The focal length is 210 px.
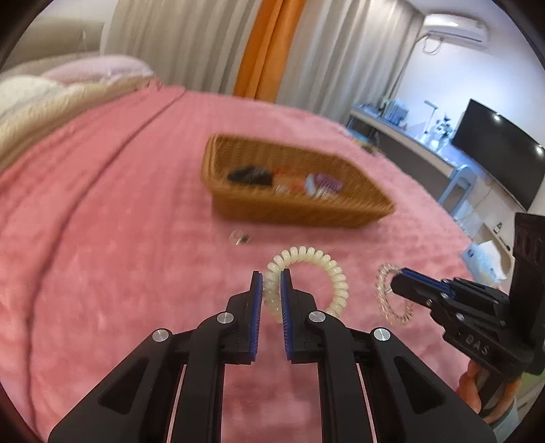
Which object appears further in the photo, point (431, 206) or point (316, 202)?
point (431, 206)

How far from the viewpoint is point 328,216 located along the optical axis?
0.901ft

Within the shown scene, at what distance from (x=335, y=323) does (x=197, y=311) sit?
128 mm

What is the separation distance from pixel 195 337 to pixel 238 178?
22.8 centimetres

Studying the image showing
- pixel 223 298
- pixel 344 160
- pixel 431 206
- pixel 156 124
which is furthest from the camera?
pixel 431 206

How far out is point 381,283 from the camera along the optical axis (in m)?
0.149

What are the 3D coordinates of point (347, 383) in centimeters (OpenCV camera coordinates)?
(2.2, 4.6, 4.5)

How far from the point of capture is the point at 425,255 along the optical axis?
329 mm

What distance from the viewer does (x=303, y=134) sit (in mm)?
743

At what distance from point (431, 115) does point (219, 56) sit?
211.8 centimetres

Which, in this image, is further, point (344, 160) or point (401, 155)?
point (401, 155)

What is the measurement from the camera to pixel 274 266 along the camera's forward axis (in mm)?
127

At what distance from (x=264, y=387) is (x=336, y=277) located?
3.93 inches

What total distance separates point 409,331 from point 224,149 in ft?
1.276

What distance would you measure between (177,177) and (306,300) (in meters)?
0.289

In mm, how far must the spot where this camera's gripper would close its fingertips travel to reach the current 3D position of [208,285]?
80

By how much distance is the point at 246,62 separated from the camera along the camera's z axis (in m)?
1.462

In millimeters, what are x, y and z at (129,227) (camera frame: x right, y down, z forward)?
(-163, 2, 200)

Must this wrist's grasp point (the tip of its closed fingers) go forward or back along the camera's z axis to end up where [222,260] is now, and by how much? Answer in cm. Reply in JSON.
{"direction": "forward", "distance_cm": 7.8}

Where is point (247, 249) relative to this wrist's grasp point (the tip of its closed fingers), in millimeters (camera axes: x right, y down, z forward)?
(-27, -9, 101)

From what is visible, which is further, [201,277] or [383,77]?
[383,77]

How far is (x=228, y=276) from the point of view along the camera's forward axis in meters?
0.197

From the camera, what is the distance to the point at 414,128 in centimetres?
170.6

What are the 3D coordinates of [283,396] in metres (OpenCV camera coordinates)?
(0.009, 0.129, 0.120)

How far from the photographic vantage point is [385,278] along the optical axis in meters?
0.153

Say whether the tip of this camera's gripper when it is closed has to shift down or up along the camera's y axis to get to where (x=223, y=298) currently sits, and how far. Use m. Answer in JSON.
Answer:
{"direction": "down", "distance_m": 0.031}

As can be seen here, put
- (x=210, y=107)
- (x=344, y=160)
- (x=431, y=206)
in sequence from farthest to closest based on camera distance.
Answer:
(x=210, y=107) > (x=431, y=206) > (x=344, y=160)
